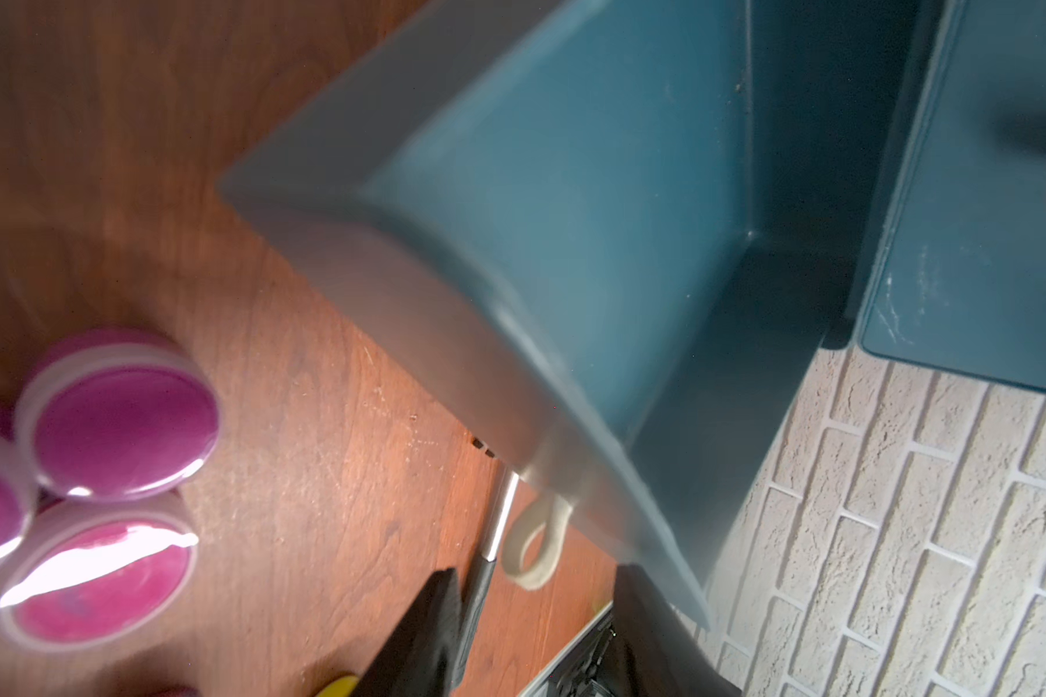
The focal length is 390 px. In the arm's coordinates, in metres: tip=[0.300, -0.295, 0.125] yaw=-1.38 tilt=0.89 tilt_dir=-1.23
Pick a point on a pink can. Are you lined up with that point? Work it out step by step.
Pink can: pixel (116, 414)
Going straight down, the gripper lands at: (336, 428)
Error right in the image ≈ -0.056 m
Error up in the image ≈ 0.039 m
Image right, in the arm's axes = (cos(yaw), sin(yaw)) = (cos(-1.38), sin(-1.38)) = (0.190, -0.982)
Image up, in the arm's axes = (-sin(yaw), cos(yaw)) = (0.982, 0.190)
Move = error right × image right + error up × image up = -0.056 × (0.190, -0.982) + 0.039 × (0.982, 0.190) = (0.028, 0.062) m
Target = tip + move = (0.300, -0.295) + (0.028, 0.062) = (0.328, -0.233) m
Length of the move = √(0.028² + 0.062²) = 0.068 m
Lined up (within 0.02 m)? 0.068 ≥ 0.02, so no
